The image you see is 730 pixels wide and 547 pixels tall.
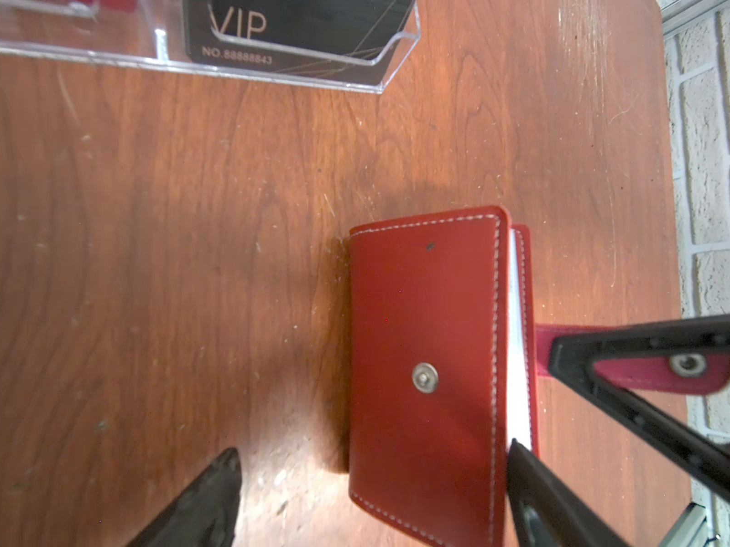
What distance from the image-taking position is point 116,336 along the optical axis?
0.317 ft

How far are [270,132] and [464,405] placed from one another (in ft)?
0.40

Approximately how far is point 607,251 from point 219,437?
37.0cm

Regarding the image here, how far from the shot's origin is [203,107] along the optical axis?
0.380 feet

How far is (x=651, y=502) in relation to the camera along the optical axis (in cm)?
32.5

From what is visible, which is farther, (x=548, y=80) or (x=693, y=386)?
(x=548, y=80)

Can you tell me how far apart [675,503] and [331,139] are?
1.869 ft

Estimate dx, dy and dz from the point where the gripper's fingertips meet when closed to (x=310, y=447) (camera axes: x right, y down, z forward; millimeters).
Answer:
(-24, 14, 33)

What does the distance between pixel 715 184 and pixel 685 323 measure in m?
0.58

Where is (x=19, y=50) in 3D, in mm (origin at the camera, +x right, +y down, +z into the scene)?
(-97, -59, 90)

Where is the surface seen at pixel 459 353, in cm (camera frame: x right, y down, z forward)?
(3.0, 2.4, 9.5)

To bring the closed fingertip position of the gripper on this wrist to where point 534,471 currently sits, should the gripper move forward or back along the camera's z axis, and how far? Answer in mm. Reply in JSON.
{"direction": "back", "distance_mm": 17}

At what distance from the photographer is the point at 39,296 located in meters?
0.09

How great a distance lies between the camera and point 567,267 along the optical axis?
260 millimetres

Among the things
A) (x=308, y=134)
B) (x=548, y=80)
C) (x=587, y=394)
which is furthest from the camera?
(x=548, y=80)

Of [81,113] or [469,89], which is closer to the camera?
[81,113]

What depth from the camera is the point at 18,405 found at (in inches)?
3.31

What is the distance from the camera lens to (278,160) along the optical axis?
0.425 feet

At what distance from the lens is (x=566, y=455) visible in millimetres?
235

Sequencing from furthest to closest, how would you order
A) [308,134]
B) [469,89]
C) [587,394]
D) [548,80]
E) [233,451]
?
1. [548,80]
2. [469,89]
3. [308,134]
4. [587,394]
5. [233,451]

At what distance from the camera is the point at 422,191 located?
174 millimetres

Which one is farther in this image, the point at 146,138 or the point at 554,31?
the point at 554,31

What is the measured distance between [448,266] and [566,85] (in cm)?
29.6

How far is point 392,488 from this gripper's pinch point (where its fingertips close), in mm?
25

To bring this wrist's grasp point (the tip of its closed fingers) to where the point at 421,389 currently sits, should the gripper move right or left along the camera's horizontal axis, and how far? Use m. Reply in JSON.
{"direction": "right", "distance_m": 0.018}

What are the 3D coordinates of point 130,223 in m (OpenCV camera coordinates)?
(-0.076, -0.015, 0.101)

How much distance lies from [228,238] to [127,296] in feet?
0.12
